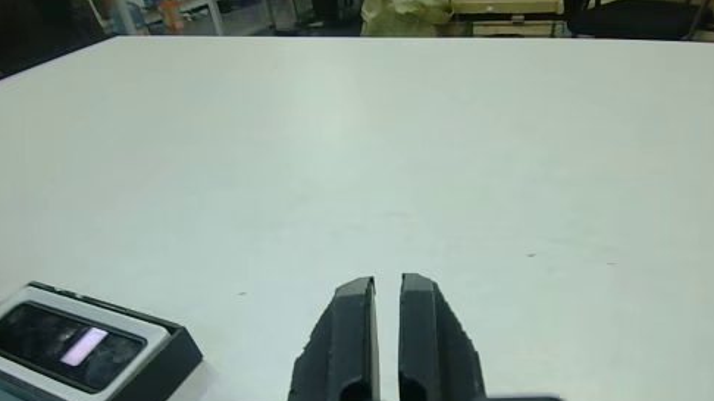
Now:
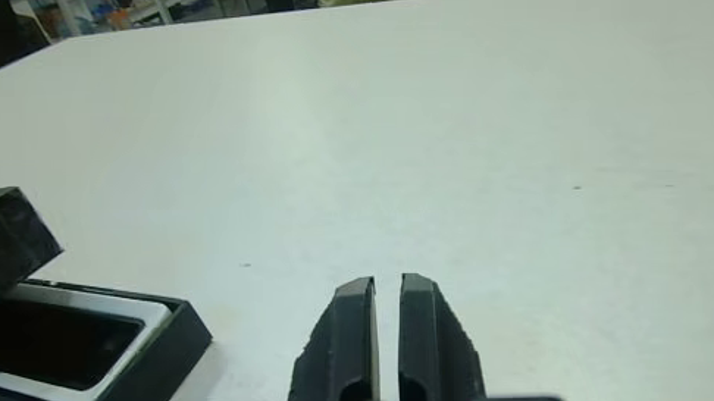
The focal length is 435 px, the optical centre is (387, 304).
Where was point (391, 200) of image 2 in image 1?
[376, 246]
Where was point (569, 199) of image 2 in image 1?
[528, 266]
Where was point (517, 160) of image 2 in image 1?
[494, 222]
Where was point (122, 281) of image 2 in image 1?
[136, 294]
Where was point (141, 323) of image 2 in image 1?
[144, 341]
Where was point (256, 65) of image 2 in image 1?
[284, 90]
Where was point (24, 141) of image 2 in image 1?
[66, 142]
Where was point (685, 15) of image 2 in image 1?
[687, 85]
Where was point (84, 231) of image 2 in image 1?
[110, 242]
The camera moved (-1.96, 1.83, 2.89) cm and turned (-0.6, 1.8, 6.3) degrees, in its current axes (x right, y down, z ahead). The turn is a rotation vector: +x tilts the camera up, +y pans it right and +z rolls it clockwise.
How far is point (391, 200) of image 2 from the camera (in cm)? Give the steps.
In image 1: (376, 246)
Lens distortion: small
Corrected for the turn = (376, 246) rotated by (0.6, -1.8, -6.3) degrees = (356, 244)
Shift in y = 244 - 200 = 44 px
Pixels from centre = 244 - 304 = -60 px
Depth = (focal length * move down - pixels from centre * move ahead) / shift = (435 * 1.83 - (-60) * 2.89) / 44 = (796.05 - (-173.4)) / 44 = 969.45 / 44 = 22.0 cm
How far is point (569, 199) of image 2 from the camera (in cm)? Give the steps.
In image 1: (528, 266)
Lens distortion: small
Corrected for the turn = (528, 266) rotated by (0.6, -1.8, -6.3) degrees = (508, 247)
Shift in x = 508 - 569 = -61 px
Pixels from centre = 508 - 387 = 121 px
Depth = (focal length * move right - pixels from centre * move ahead) / shift = (435 * (-1.96) - 121 * 2.89) / (-61) = (-852.6 - 349.69) / (-61) = -1202.29 / (-61) = 19.7 cm
